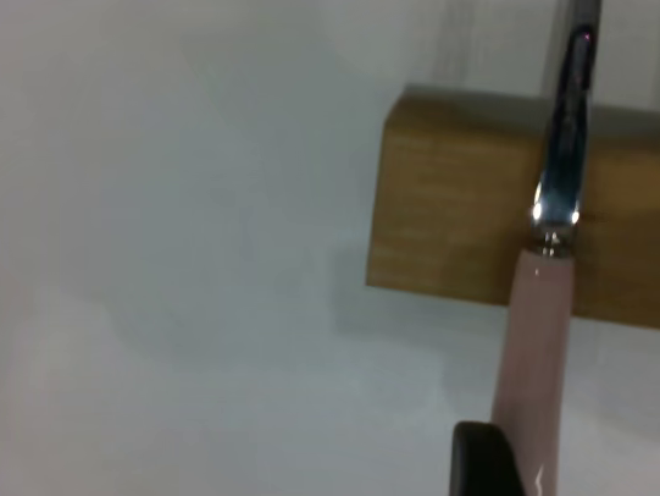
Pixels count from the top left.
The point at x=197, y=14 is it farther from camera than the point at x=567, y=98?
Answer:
yes
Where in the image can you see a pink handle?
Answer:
x=539, y=341
